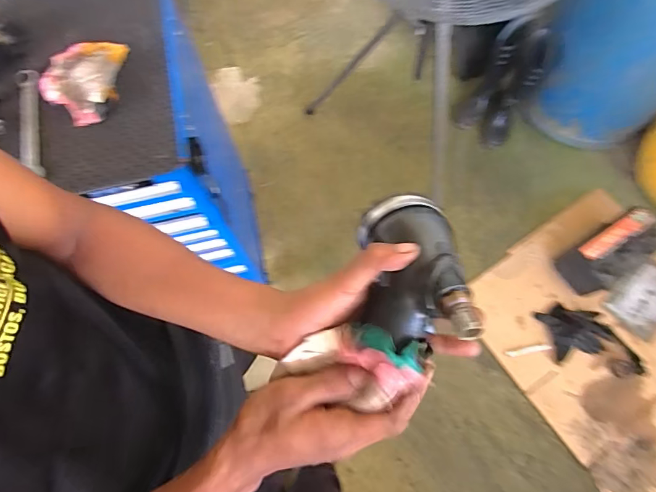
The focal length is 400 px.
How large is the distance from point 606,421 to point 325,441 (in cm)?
148.3

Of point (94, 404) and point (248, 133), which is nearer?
point (94, 404)

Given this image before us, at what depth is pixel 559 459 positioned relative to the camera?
52.82 inches

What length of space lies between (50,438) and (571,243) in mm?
1654

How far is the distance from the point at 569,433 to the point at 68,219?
1569mm

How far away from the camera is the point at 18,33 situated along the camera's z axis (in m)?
0.69

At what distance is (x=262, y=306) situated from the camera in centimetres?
34.6

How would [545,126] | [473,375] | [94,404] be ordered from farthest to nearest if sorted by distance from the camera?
[545,126]
[473,375]
[94,404]

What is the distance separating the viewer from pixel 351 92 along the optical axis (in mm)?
1770

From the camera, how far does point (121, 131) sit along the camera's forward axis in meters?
0.65

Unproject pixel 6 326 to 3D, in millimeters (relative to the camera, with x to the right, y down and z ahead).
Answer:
(-204, 51, 250)

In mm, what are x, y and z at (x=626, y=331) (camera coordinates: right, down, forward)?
(1054, 302, 1458)

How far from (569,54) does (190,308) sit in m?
1.68

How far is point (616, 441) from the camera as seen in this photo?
4.436 ft

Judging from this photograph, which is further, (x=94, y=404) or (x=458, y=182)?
(x=458, y=182)

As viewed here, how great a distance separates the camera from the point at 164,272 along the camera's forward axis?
37.4cm

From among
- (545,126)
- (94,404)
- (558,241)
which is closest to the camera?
(94,404)

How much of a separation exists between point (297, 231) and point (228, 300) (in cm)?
125.0

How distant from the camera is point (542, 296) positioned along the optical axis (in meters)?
1.49

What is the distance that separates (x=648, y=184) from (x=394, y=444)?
53.01 inches

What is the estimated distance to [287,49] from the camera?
1842 mm

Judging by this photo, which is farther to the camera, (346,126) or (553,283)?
(346,126)

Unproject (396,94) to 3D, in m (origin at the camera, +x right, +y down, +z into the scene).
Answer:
(0.298, -0.668, 1.761)
